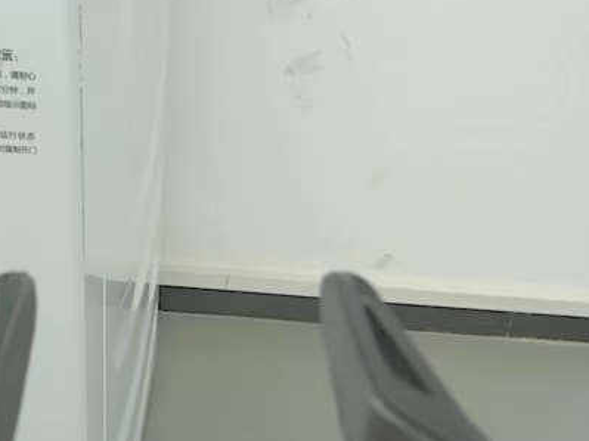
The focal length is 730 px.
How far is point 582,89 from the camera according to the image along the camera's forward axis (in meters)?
0.966

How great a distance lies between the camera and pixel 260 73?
93.4cm

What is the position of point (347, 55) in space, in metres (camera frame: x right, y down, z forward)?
(0.061, -0.203, 0.932)

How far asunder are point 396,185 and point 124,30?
0.624m

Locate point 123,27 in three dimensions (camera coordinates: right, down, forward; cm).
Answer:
(-9.8, -11.2, 41.5)

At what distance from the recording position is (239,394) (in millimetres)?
916

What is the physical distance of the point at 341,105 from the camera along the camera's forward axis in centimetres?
95.8

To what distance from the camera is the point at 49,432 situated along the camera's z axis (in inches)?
15.16

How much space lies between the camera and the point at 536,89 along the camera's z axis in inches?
37.89

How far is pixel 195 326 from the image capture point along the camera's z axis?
103.9 centimetres

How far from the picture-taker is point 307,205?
3.322 feet

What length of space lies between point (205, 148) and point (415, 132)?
0.268 m

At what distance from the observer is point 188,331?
103.0 cm

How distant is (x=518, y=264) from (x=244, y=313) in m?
0.384

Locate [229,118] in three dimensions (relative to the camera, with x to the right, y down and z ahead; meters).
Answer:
(-0.086, -0.133, 0.957)

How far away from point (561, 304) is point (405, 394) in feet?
3.433

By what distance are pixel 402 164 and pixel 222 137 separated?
0.776 feet
